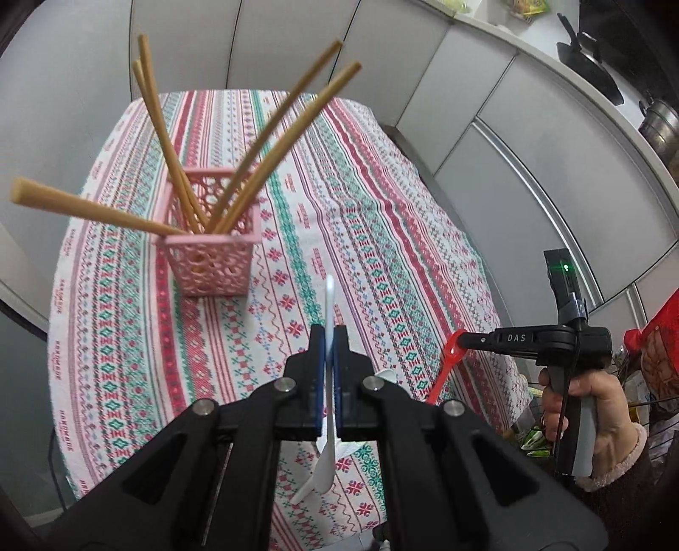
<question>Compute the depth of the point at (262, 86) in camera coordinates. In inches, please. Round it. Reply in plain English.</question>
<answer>Seen from the camera, the point at (262, 86) lies at a depth of 31 inches.</answer>
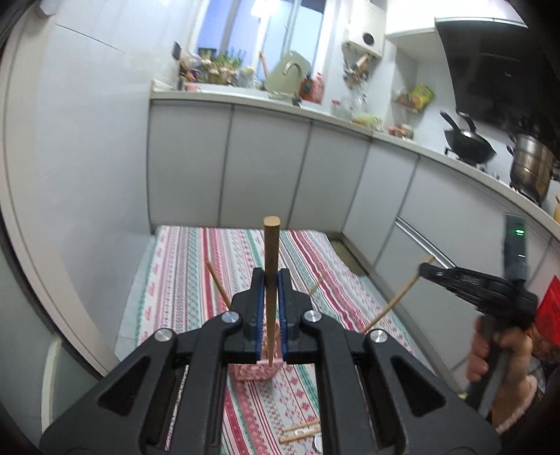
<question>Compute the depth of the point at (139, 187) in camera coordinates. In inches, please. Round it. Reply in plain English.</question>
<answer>Seen from the camera, the point at (139, 187) lies at a depth of 31 inches.</answer>
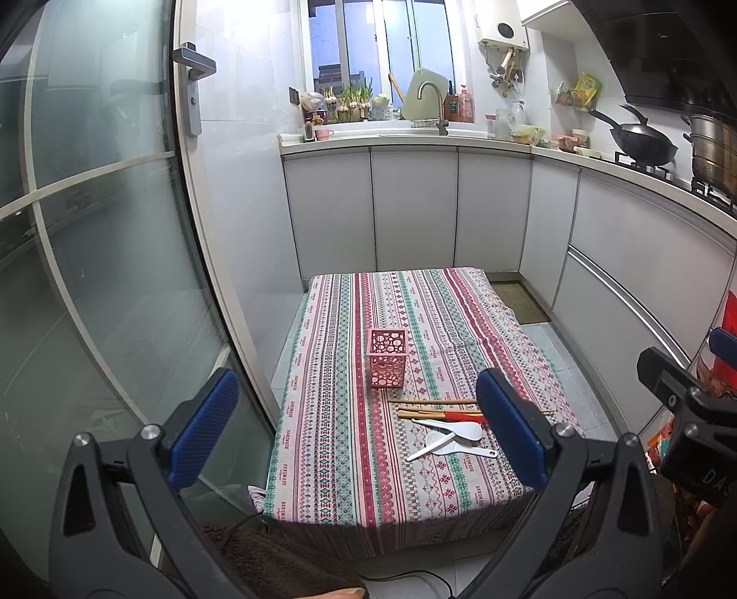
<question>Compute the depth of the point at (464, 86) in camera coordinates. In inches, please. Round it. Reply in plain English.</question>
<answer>Seen from the camera, the point at (464, 86) lies at a depth of 52 inches.</answer>
